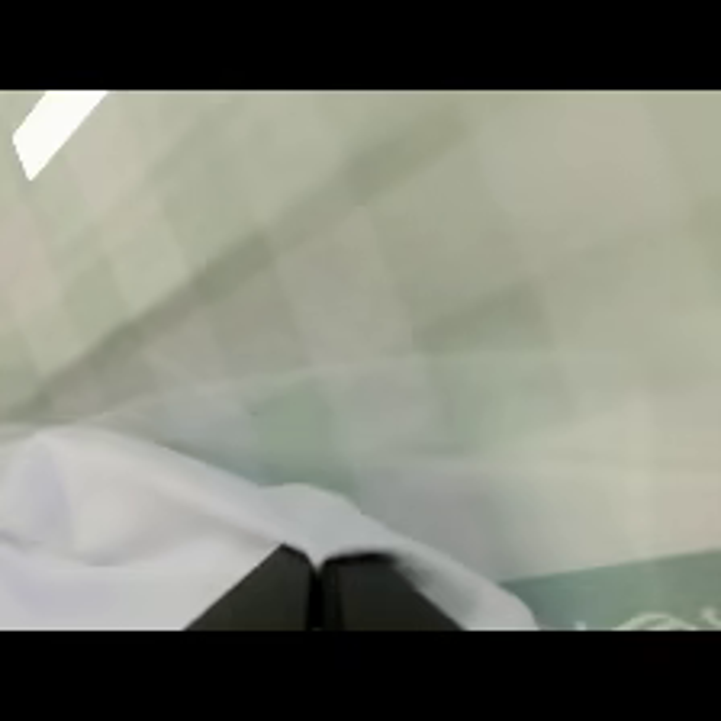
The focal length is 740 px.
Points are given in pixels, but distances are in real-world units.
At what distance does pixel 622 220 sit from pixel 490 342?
45 millimetres

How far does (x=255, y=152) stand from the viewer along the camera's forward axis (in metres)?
0.233

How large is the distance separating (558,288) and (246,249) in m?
0.106

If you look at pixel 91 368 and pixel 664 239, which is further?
pixel 91 368

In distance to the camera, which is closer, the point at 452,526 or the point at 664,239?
the point at 664,239

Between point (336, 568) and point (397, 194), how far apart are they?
0.106 meters

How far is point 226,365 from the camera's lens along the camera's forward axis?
0.266m

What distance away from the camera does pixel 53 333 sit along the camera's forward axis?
1.071ft

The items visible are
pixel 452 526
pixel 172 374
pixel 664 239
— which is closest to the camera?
pixel 664 239

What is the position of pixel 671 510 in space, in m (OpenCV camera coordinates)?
(0.089, 0.027, 0.183)

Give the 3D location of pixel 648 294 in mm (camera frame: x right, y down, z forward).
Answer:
(79, -25, 173)

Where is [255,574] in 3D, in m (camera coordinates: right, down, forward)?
(-0.012, 0.037, 0.157)

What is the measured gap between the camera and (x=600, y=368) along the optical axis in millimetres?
185

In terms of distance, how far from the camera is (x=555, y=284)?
0.186 meters

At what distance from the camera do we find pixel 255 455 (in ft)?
0.885

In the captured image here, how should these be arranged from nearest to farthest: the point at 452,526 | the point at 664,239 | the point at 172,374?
the point at 664,239, the point at 452,526, the point at 172,374

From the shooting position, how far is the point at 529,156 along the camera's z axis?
0.182 m

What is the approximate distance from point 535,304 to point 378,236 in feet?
0.165

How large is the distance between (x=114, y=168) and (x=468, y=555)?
187 mm

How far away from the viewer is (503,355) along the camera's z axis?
200mm

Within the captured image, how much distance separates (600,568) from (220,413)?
141 millimetres

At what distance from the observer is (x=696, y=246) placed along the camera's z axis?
0.165 m

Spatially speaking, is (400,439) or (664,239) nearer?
(664,239)
